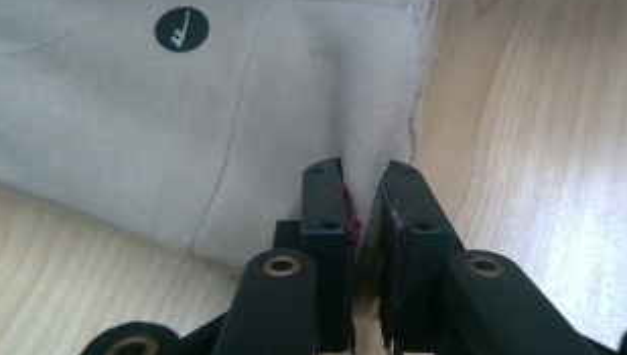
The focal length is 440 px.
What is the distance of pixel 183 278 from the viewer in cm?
13.0

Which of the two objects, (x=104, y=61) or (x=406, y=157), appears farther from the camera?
(x=104, y=61)

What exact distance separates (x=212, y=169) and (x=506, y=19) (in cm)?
12.1

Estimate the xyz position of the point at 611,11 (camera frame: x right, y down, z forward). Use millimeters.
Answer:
(108, -60, 158)

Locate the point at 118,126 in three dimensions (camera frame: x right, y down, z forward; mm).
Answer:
(-61, -16, 137)

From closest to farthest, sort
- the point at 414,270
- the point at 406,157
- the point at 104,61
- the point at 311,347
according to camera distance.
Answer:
the point at 311,347, the point at 414,270, the point at 406,157, the point at 104,61

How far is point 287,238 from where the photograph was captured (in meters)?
0.088

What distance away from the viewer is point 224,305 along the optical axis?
0.123 metres

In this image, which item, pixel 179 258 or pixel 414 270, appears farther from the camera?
pixel 179 258

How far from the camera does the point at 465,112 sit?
14.9 centimetres

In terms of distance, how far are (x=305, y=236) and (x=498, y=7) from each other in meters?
0.137

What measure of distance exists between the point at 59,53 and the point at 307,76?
8.2cm

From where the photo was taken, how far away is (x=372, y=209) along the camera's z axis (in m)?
0.101

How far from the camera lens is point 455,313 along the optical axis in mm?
67

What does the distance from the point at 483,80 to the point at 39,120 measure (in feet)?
0.482

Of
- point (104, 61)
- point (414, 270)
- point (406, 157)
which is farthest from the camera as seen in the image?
point (104, 61)

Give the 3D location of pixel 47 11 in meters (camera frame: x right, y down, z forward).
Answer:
(-0.088, -0.055, 0.145)

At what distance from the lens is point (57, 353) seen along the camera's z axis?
13.3 cm

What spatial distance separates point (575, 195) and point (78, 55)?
16.1 cm

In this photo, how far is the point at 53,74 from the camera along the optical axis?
0.467 ft

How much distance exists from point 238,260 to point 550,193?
0.095 meters

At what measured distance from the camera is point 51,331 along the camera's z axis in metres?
0.136

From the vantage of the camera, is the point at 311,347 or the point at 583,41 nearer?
the point at 311,347
